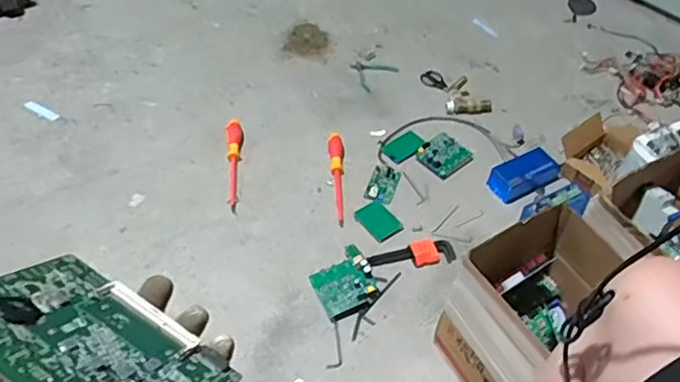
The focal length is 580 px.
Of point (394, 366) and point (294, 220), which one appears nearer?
point (394, 366)

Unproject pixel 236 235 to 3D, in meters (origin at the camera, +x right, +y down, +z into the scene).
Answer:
(-0.198, 0.088, 1.173)

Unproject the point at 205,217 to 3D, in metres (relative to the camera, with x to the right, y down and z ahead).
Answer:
(-0.262, 0.053, 1.197)

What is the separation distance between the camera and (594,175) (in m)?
1.183

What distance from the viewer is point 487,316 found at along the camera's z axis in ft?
2.654

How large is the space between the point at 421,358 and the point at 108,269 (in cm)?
58.5

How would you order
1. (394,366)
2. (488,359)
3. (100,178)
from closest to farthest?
(488,359) < (394,366) < (100,178)

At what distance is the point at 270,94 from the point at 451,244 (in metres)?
0.590

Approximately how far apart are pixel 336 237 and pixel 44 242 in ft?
1.737

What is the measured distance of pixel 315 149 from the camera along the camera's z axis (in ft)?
4.274

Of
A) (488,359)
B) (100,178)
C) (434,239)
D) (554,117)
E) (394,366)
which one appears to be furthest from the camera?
(554,117)

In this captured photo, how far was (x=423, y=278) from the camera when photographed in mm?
1105

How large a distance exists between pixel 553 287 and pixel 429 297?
0.233 meters

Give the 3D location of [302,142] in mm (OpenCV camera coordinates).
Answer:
(-80, -108, 1323)

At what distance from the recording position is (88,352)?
1.156ft

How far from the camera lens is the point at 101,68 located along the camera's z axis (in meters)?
1.511

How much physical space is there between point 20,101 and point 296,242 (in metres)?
0.743

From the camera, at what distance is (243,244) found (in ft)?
3.800

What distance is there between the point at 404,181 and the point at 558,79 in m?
0.544

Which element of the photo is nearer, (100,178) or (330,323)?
(330,323)

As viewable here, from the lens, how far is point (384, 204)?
1216 millimetres

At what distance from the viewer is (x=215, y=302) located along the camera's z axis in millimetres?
1081
